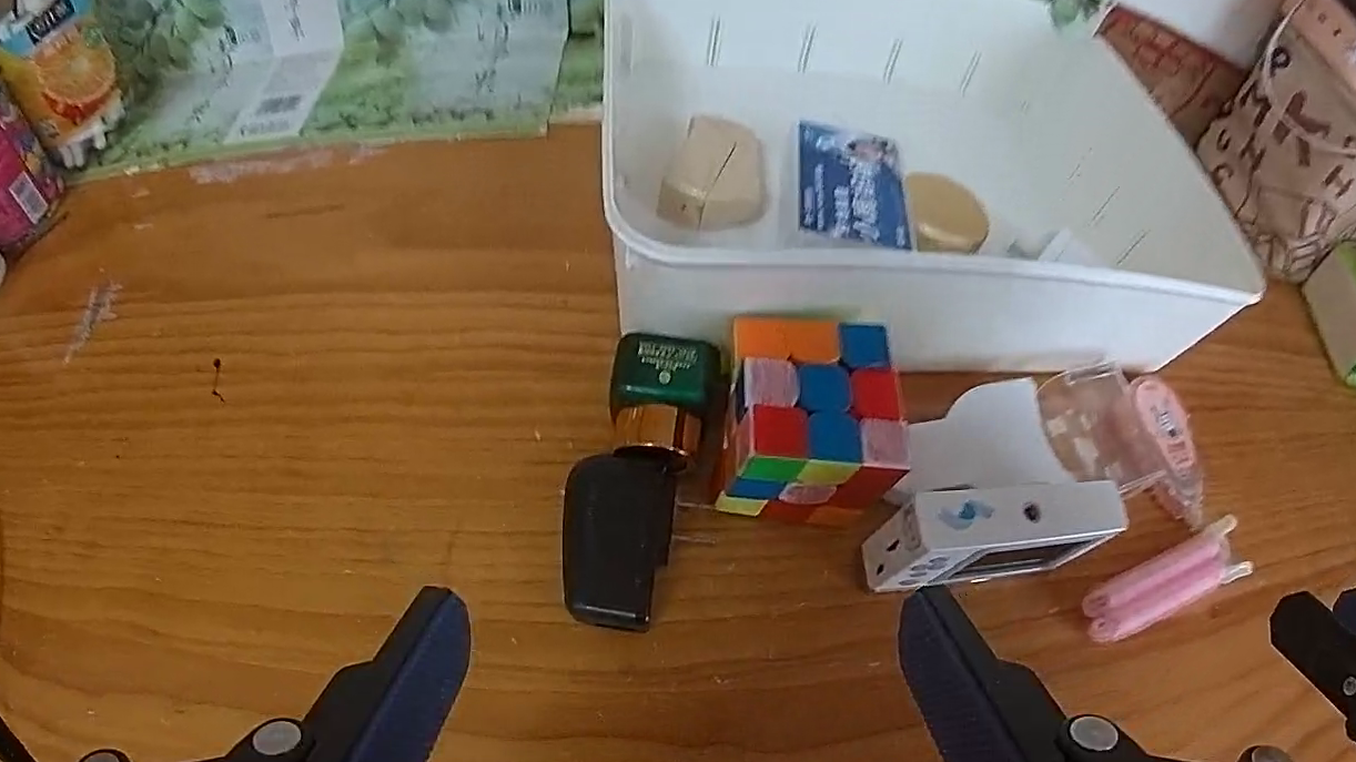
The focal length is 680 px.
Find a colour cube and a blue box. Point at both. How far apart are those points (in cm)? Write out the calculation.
Colour cube: at (815, 423), depth: about 21.0 cm
Blue box: at (851, 183), depth: about 29.4 cm
Gap in the image plane: about 11.5 cm
Depth gap = 29.4 - 21.0 = 8.4 cm
Straight-line distance = sqrt(gap in the image plane^2 + depth gap^2) = sqrt(11.5^2 + 8.4^2) = 14.2 cm
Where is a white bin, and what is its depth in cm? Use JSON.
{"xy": [771, 38], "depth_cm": 36.7}
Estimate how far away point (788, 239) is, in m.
0.282
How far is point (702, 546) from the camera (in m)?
0.246
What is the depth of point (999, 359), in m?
0.278
